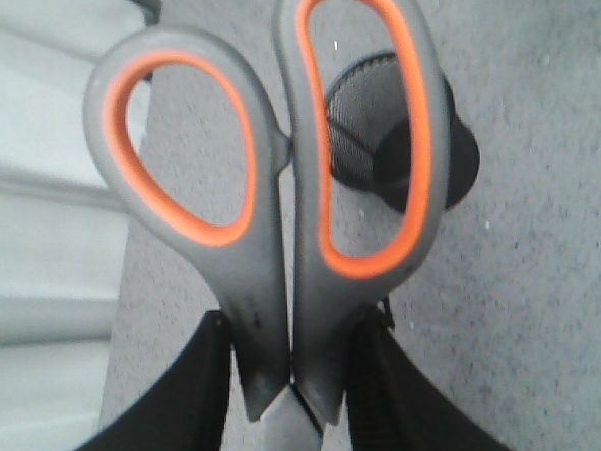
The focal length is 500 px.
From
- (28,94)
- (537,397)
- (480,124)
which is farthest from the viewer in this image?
(28,94)

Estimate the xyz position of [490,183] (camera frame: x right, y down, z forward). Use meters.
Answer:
(0.137, -0.030, 0.363)

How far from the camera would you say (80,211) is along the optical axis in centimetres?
49.6

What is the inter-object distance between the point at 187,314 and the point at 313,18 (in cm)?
30.5

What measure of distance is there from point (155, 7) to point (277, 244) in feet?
1.953

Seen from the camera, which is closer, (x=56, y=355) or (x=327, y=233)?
(x=327, y=233)

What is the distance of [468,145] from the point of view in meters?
0.364

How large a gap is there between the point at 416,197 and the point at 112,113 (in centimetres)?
6.3

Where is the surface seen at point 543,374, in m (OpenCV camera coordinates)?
(0.154, 0.094, 0.325)

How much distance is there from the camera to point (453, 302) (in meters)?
0.360

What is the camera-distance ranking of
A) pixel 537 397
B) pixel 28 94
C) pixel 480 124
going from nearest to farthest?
1. pixel 537 397
2. pixel 480 124
3. pixel 28 94

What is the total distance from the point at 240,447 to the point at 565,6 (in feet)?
1.381

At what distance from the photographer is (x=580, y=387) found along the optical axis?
12.35 inches

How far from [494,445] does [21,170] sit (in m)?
0.472

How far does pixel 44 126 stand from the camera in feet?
1.458

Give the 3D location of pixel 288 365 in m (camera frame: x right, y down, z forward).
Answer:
(-0.003, 0.030, 0.111)

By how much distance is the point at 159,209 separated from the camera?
0.325 ft

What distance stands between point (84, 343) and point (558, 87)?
18.51 inches

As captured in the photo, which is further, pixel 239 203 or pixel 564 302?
pixel 239 203

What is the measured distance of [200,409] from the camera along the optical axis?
75mm

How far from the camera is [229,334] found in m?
0.105

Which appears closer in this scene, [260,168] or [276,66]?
[260,168]

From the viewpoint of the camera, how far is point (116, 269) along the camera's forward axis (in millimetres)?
520
